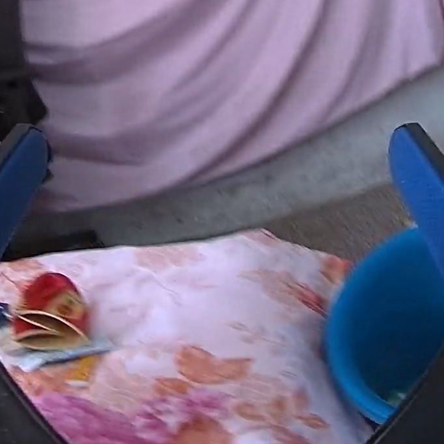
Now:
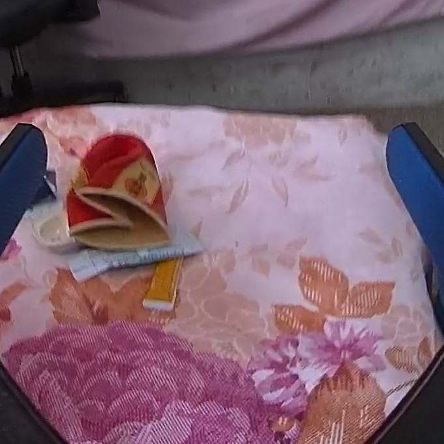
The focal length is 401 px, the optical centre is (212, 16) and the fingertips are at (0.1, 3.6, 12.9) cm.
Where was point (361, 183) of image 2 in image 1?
[238, 286]
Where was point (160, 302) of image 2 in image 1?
[79, 381]
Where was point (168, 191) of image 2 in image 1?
[93, 310]
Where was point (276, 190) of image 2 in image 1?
[172, 301]
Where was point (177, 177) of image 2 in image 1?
[101, 300]
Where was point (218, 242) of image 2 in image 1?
[125, 341]
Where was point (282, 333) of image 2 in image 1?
[159, 396]
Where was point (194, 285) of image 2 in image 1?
[104, 370]
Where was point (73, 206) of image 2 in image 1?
[17, 323]
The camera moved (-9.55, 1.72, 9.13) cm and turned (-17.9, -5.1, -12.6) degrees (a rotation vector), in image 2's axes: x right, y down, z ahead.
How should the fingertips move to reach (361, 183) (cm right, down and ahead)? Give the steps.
Match in image 1: (238, 286)
Lens distortion: too large to triangulate
Depth by eye ≈ 25.5 cm
Right of the camera ≈ 10.7 cm
Down from the camera ≈ 12.0 cm
Offset = (right, down, depth) - fingertips = (10.7, 12.0, 25.5) - (0.1, 3.6, 12.9) = (10.6, 8.4, 12.6) cm
Between the fingers? no
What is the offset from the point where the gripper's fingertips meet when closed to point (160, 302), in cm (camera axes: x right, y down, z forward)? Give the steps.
Match in image 1: (79, 381)
Lens distortion: too large to triangulate
Depth by eye ≈ 16.6 cm
Right of the camera ≈ -2.7 cm
Down from the camera ≈ 14.7 cm
Offset = (right, down, depth) - fingertips = (-2.7, 14.7, 16.6) - (0.1, 3.6, 12.9) = (-2.8, 11.1, 3.7) cm
Between the fingers? no
